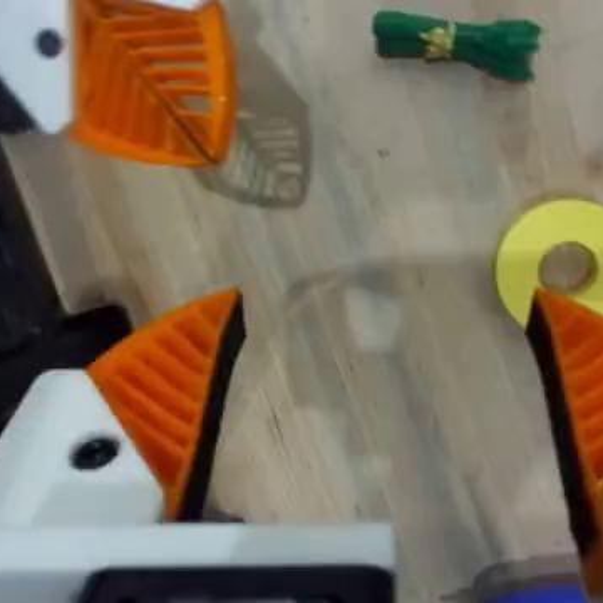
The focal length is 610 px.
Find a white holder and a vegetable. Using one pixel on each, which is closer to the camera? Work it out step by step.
White holder: pixel (25, 39), depth ≈ 22.5 cm
Vegetable: pixel (459, 41), depth ≈ 36.6 cm
Depths: 22.5 < 36.6
Closer to the camera: white holder
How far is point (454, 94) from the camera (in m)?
0.390
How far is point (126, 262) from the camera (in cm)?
41.5
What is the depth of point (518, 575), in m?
0.419
